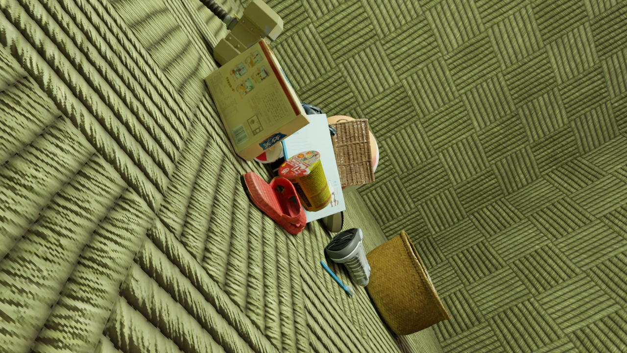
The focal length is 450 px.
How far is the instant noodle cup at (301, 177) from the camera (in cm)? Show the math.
Edges: (298, 153), (314, 211)
True size across the line of sight ≈ 13.5 cm
Apparent size = √((314 − 298)² + (211 − 153)²) = 60 px
Depth = focal length × true size / apparent size = 450 × 13.5 / 60 = 101.2 cm
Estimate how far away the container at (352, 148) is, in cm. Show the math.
Edges: (348, 121), (358, 185)
True size across the line of sight ≈ 19.3 cm
Apparent size = √((358 − 348)² + (185 − 121)²) = 65 px
Depth = focal length × true size / apparent size = 450 × 19.3 / 65 = 133.6 cm
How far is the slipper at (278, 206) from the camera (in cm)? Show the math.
Edges: (243, 174), (306, 225)
True size across the line of sight ≈ 16.1 cm
Apparent size = √((306 − 243)² + (225 − 174)²) = 81 px
Depth = focal length × true size / apparent size = 450 × 16.1 / 81 = 89.4 cm
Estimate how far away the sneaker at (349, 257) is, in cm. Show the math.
Edges: (349, 228), (362, 286)
True size across the line of sight ≈ 16.0 cm
Apparent size = √((362 − 349)² + (286 − 228)²) = 59 px
Depth = focal length × true size / apparent size = 450 × 16.0 / 59 = 122.0 cm
